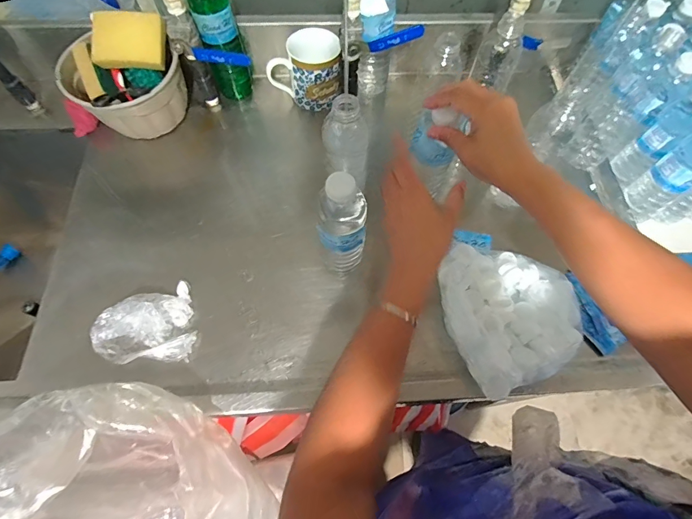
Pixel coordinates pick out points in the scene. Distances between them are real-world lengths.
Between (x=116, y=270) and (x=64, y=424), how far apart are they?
0.228m

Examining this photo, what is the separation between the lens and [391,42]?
0.561m

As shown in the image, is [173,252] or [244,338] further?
[173,252]

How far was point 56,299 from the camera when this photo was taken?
0.547 m

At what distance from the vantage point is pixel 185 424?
425 mm

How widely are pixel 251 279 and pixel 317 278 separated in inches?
3.83

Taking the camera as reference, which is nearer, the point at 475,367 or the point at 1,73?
the point at 475,367

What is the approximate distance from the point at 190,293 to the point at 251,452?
16.29 inches

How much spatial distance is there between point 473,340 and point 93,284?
1.770 ft

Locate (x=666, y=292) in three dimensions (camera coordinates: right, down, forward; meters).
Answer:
(0.275, 0.028, 0.317)

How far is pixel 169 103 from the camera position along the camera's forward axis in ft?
2.053

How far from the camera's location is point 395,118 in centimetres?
75.7

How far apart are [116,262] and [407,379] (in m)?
0.461

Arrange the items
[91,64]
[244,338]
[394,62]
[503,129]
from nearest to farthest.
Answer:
[503,129], [244,338], [91,64], [394,62]

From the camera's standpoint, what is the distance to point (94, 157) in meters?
0.671

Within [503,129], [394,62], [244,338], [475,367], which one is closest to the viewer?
[503,129]

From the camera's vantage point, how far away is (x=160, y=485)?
519 mm

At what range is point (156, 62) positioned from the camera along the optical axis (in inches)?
23.41

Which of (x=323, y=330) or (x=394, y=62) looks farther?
(x=394, y=62)

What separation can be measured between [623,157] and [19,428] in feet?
3.009

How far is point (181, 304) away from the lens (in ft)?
1.756

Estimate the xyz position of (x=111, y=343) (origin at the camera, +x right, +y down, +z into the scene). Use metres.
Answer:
(-0.311, 0.111, 0.509)

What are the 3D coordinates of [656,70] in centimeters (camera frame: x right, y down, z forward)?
(45.1, -27.3, 54.0)
